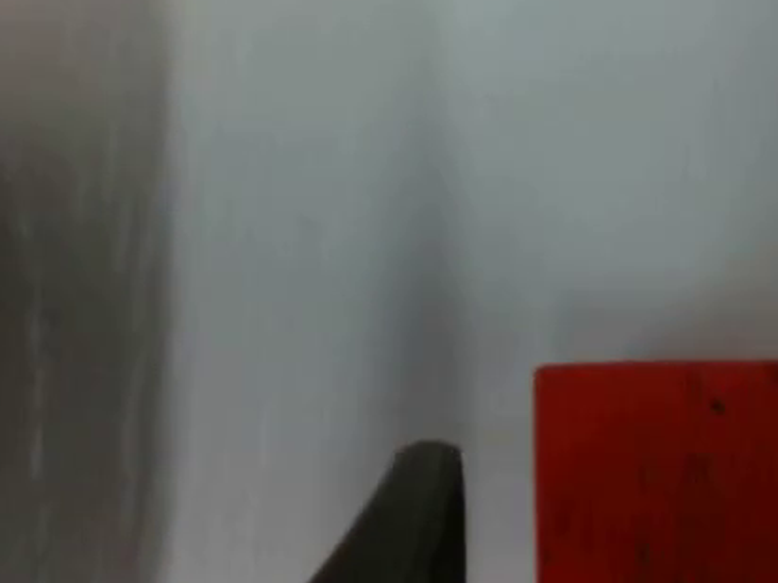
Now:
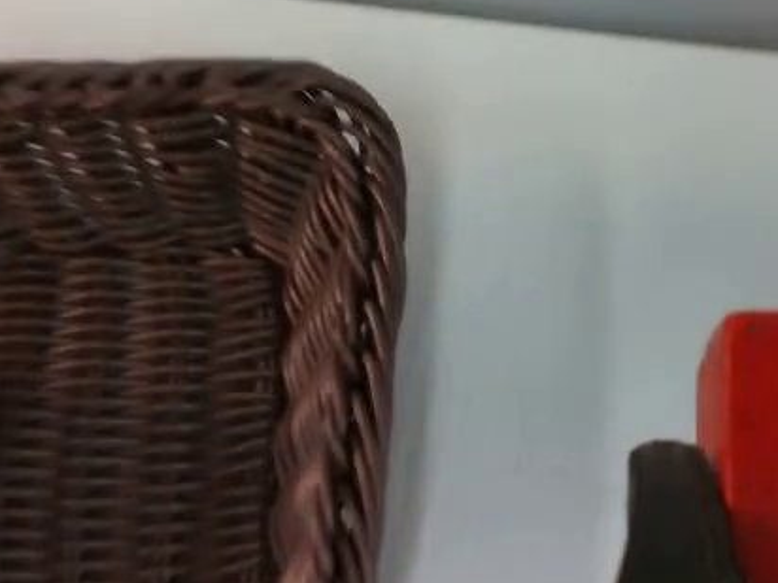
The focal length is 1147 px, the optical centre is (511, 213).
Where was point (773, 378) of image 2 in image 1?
moved
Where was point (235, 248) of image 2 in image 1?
out of view
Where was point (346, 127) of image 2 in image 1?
out of view
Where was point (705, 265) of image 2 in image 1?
[577, 41]
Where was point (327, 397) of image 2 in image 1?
out of view
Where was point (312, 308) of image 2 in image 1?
out of view
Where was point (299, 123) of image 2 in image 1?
out of view
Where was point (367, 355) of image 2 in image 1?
out of view
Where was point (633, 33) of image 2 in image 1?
out of view
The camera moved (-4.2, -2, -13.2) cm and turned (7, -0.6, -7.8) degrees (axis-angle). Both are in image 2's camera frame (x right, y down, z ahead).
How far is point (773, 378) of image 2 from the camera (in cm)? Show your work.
Same point in image 1: it moved, so can't triangulate
Depth: about 10.1 cm
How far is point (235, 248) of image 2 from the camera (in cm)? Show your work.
Same point in image 1: out of view, so can't triangulate
Depth: about 35.1 cm
